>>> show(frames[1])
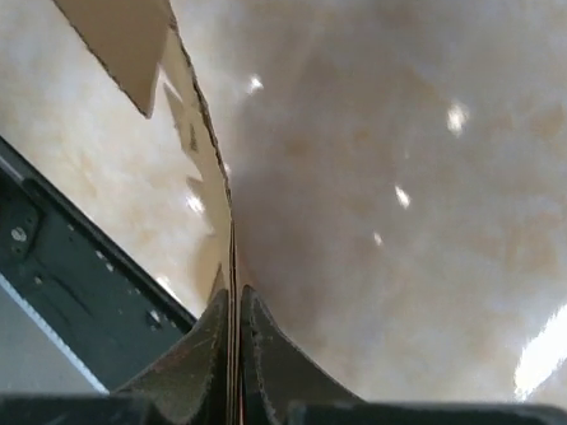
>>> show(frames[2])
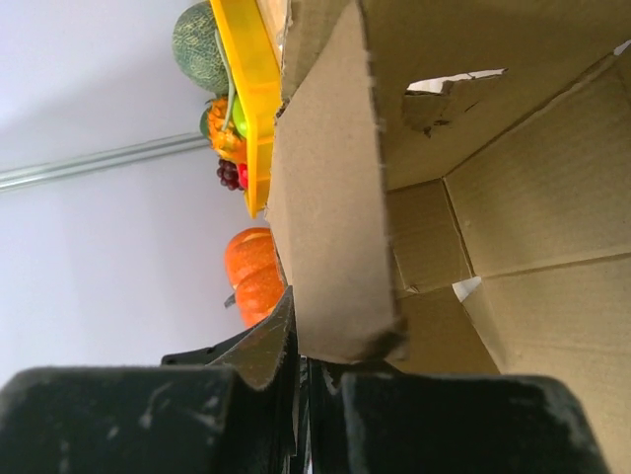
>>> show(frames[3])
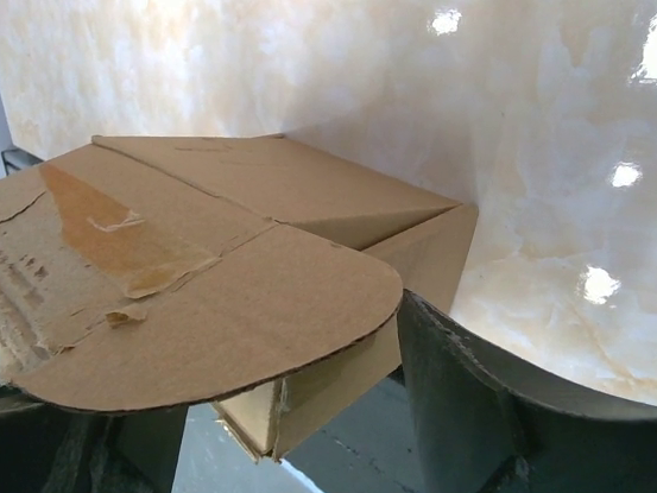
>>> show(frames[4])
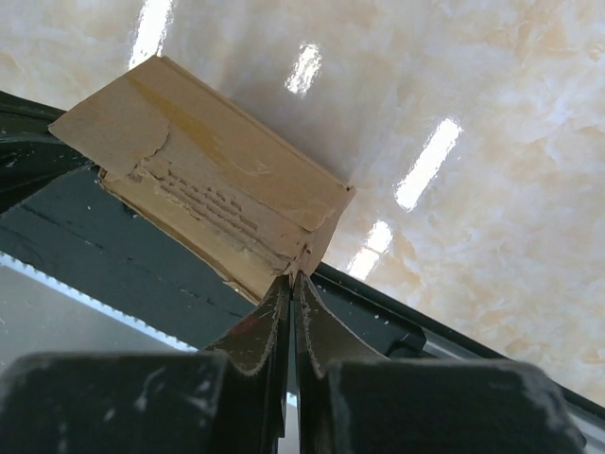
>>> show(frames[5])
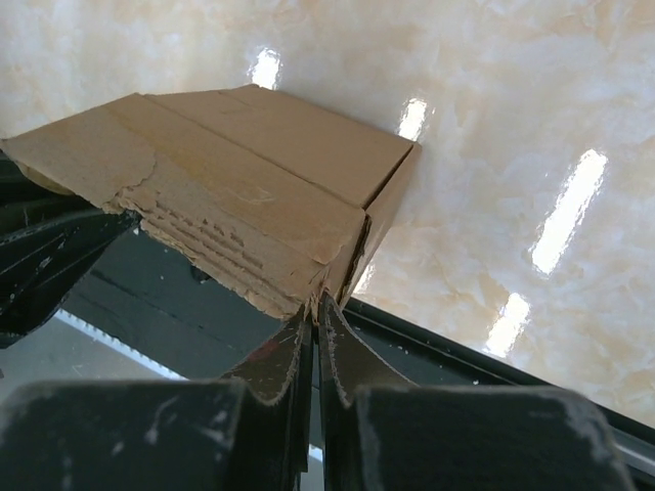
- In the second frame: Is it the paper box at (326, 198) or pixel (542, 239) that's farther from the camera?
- pixel (542, 239)
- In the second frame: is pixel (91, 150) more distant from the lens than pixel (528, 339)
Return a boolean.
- true
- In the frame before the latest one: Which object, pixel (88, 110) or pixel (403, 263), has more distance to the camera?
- pixel (403, 263)
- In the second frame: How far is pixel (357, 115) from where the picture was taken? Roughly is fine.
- 7 cm
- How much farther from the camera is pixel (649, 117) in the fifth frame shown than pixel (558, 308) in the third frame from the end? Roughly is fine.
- 4 cm
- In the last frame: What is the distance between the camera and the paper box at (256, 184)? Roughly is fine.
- 14 cm
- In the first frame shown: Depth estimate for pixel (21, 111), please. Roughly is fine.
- 49 cm
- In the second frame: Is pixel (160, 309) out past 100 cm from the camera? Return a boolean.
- false
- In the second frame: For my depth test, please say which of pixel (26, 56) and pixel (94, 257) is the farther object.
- pixel (94, 257)
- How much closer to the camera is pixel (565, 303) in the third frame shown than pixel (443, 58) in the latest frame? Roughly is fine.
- 6 cm
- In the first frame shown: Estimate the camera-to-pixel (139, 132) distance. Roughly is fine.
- 43 cm
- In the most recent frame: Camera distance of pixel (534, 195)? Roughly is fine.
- 23 cm
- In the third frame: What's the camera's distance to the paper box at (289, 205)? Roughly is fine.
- 13 cm
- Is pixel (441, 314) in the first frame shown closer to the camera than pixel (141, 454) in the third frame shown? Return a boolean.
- false
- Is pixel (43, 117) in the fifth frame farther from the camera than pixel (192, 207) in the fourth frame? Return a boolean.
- true
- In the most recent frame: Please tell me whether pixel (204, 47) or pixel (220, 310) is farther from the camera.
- pixel (220, 310)
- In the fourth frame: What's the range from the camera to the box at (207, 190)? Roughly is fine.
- 14 cm
